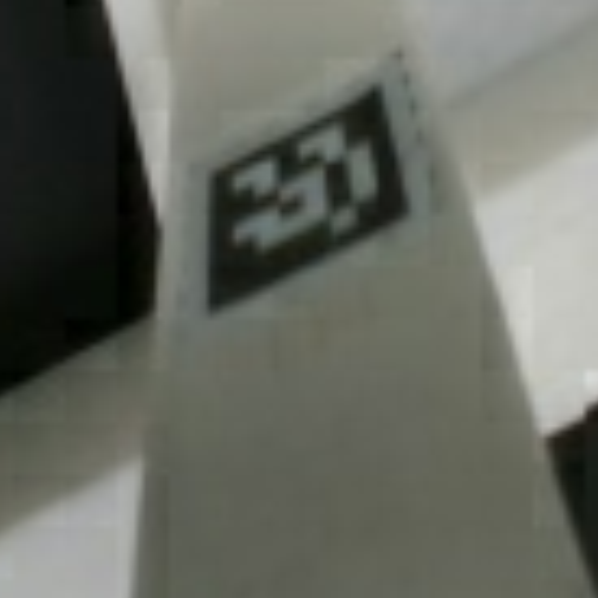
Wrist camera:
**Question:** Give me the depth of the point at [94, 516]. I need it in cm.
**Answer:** About 17.3 cm.

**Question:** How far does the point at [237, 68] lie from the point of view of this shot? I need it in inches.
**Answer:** The point at [237, 68] sits about 5.3 in away.

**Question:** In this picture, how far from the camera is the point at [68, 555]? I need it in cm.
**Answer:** Approximately 17.4 cm.

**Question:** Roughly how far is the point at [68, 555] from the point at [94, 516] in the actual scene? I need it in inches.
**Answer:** Roughly 0.2 in in a straight line.

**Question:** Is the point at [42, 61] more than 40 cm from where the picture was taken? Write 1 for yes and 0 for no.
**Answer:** 0

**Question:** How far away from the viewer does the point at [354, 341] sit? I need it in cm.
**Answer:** Looks like 9.2 cm.

